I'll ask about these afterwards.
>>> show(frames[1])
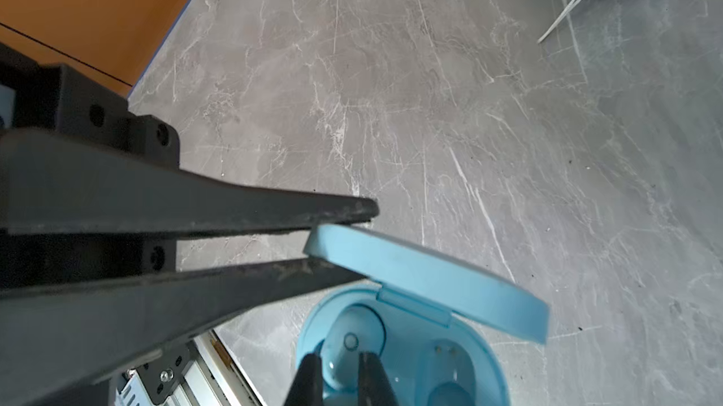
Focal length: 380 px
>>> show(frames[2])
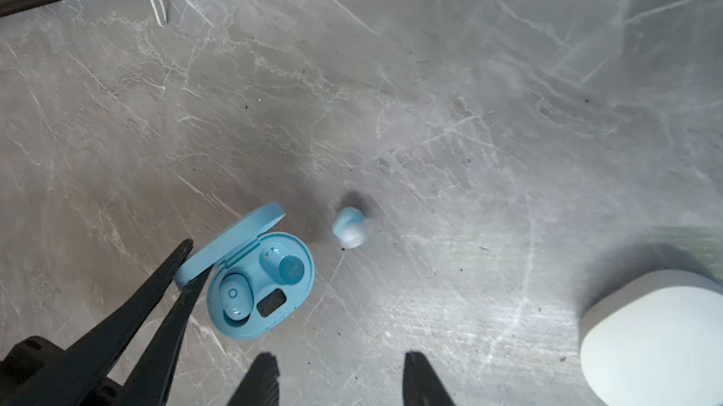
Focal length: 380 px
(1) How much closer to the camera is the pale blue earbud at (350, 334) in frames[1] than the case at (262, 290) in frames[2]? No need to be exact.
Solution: 4 inches
